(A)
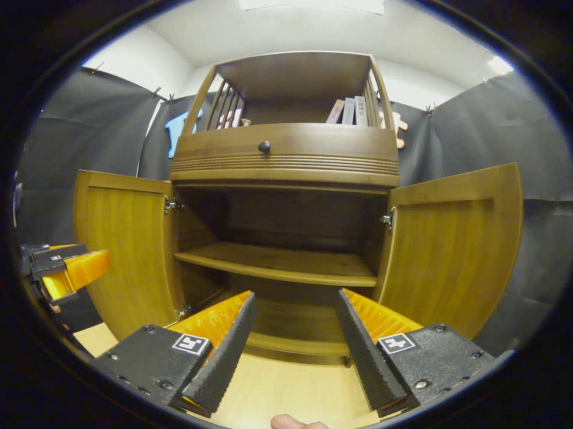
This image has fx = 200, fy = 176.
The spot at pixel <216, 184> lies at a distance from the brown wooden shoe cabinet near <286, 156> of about 17.2 centimeters.
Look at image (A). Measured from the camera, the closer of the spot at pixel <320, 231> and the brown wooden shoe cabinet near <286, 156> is the brown wooden shoe cabinet near <286, 156>.
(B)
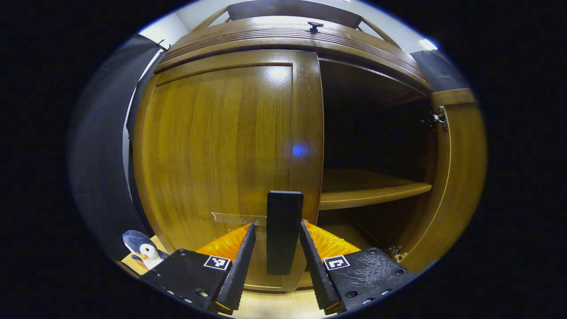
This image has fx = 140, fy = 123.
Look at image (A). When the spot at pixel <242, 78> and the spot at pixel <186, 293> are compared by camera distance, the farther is the spot at pixel <242, 78>.
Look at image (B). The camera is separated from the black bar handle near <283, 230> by 12.4 centimeters.
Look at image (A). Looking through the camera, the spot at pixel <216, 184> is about 40.9 centimeters away.
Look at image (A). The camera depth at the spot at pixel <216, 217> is 66.2 centimeters.
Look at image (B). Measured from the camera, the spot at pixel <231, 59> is 11.7 centimeters away.
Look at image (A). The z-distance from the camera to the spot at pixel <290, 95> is 73.3 centimeters.
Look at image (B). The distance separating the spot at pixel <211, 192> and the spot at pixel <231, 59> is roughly 17.7 centimeters.
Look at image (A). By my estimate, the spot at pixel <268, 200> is 72.2 centimeters from the camera.
